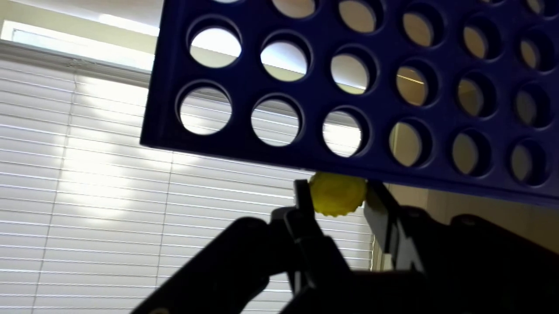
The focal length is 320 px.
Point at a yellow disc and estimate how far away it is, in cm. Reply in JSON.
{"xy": [338, 190], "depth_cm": 15.9}
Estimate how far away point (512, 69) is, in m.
0.179
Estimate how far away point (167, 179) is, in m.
0.673
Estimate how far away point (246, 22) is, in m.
0.154
